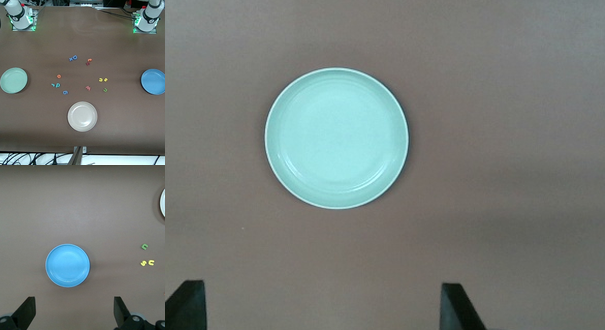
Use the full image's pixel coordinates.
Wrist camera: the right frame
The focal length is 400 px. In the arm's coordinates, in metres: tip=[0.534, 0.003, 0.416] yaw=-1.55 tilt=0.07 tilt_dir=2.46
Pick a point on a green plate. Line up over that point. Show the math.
Green plate: at (335, 137)
Going straight down, the gripper lands at: (355, 140)
Offset right in the picture ≈ -0.028 m
Offset up in the picture ≈ 0.006 m
Picture right, in the arm's axes = (cos(yaw), sin(yaw)) = (cos(-1.55), sin(-1.55)) = (0.021, -1.000)
Picture up, in the arm's axes = (-sin(yaw), cos(yaw)) = (1.000, 0.021)
Move = offset right × picture right + offset up × picture up = -0.028 × (0.021, -1.000) + 0.006 × (1.000, 0.021) = (0.005, 0.028) m
Goal = tip + move = (0.534, 0.003) + (0.005, 0.028) = (0.539, 0.031) m
Distance to move = √(0.005² + 0.028²) = 0.028 m
Lined up before the move (within 0.02 m)? 0.028 ≥ 0.02, so no
